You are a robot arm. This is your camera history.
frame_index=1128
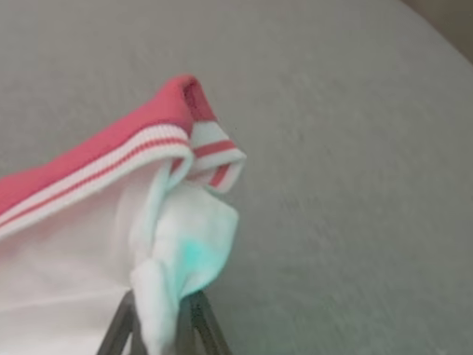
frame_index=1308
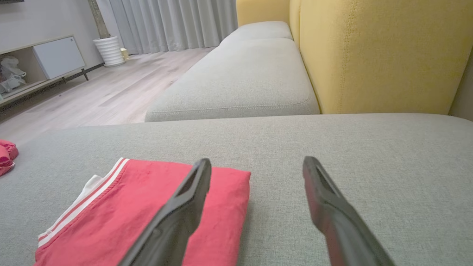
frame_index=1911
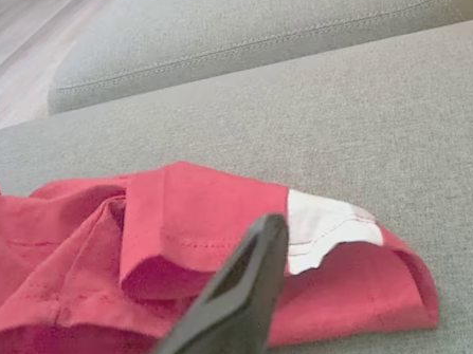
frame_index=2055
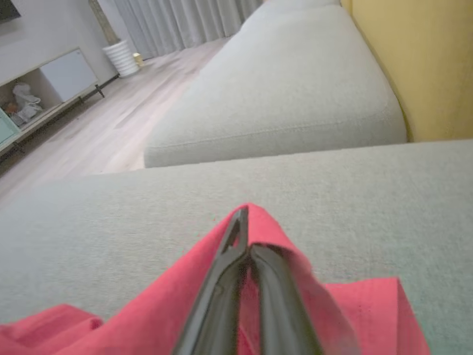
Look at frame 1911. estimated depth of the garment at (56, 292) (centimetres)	20.5
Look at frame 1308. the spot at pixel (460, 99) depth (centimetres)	51.9
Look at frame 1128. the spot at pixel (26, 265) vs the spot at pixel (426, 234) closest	spot at pixel (26, 265)
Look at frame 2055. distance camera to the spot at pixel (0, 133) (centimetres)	183.9
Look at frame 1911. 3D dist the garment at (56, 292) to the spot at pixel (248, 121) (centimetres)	19.3
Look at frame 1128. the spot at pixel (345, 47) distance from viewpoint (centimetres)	32.9
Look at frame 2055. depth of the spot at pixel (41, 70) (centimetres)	214.5
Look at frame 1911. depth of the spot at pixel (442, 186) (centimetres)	24.2
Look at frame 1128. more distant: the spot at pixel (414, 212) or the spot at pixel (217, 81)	spot at pixel (217, 81)
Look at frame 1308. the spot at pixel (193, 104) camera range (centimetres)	72.8
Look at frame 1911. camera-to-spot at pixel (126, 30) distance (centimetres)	73.1
